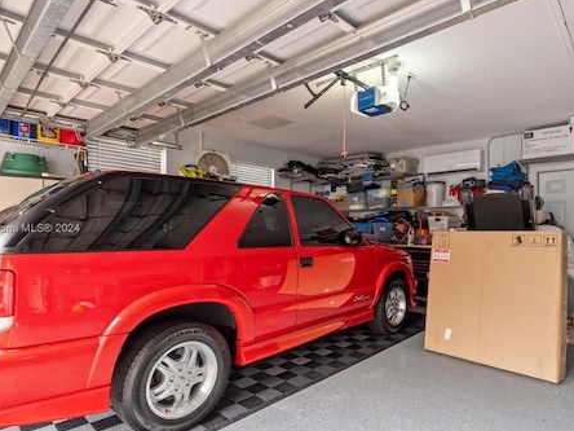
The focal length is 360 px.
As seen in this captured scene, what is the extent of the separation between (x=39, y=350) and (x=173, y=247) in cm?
76

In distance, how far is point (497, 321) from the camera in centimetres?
297

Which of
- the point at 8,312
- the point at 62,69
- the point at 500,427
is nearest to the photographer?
the point at 8,312

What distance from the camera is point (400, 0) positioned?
7.55ft

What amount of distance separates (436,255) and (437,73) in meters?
1.78

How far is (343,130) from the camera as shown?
5333 mm

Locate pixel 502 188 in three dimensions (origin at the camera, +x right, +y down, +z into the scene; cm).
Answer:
(316, -40, 493)

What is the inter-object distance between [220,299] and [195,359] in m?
0.42

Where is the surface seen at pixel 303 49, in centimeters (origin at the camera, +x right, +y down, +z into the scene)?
(15, -136, 302)

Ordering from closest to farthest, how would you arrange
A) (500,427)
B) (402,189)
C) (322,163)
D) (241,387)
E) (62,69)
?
1. (500,427)
2. (241,387)
3. (62,69)
4. (402,189)
5. (322,163)

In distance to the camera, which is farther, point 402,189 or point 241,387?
point 402,189

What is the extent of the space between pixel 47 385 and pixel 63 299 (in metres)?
0.41

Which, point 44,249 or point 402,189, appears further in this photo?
point 402,189

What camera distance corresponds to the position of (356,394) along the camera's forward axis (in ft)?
8.46

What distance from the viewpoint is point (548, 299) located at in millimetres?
2681

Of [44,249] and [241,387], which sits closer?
[44,249]

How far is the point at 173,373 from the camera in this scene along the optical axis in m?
2.23

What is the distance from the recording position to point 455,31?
2650 mm

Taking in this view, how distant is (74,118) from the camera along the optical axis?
194 inches

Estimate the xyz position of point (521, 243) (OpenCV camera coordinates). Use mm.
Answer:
(2065, 250, 2921)

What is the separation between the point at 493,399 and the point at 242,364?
1823 millimetres

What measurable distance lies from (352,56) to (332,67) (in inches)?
9.2

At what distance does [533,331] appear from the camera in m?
2.74
